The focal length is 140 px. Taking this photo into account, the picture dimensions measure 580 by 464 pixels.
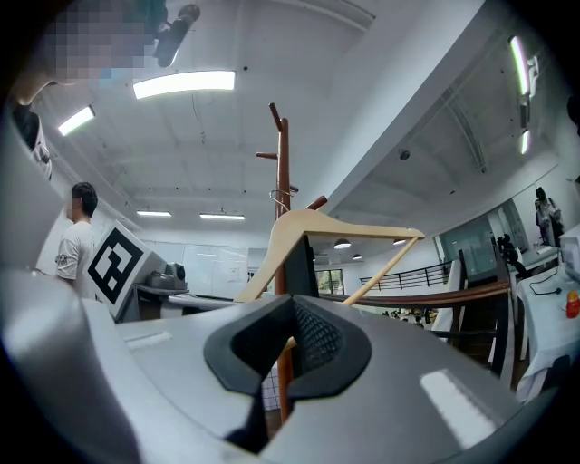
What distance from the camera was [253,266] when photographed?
4.183 meters

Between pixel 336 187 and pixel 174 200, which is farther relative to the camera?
pixel 174 200

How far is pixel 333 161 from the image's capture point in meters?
1.552

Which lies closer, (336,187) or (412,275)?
(336,187)

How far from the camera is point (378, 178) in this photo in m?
2.902

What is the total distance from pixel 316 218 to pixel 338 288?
23.529 ft

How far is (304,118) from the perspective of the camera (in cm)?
189.2

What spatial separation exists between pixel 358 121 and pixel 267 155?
132.0 cm

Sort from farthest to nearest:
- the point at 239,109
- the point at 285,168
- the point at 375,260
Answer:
the point at 375,260
the point at 239,109
the point at 285,168

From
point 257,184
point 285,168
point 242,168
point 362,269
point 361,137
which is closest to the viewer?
point 285,168

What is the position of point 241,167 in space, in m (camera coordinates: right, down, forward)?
(-1.180, -1.424, 2.856)

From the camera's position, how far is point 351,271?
677.3 centimetres

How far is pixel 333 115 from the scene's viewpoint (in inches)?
61.51

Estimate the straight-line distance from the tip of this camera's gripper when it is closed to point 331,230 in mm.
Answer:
121

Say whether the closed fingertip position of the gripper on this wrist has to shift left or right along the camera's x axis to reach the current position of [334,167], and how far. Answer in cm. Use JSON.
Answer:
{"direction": "right", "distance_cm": 50.5}

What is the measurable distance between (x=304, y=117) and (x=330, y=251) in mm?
5469

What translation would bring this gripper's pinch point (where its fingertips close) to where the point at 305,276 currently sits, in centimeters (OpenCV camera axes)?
(2.6, 2.0, 9.7)

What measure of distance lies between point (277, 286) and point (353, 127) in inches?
63.85

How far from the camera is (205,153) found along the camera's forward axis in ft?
7.840

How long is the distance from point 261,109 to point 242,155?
106.7 centimetres

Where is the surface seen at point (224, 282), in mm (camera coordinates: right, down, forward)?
(-2035, 1557, 3644)

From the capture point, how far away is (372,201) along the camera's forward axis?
3.793 metres

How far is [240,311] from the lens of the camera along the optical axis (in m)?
0.067

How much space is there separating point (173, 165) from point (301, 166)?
3.079 meters

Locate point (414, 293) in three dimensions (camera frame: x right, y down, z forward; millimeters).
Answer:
(4534, 2382, 3840)

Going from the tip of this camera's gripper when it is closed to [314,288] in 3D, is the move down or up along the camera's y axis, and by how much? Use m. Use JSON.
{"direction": "down", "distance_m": 0.041}
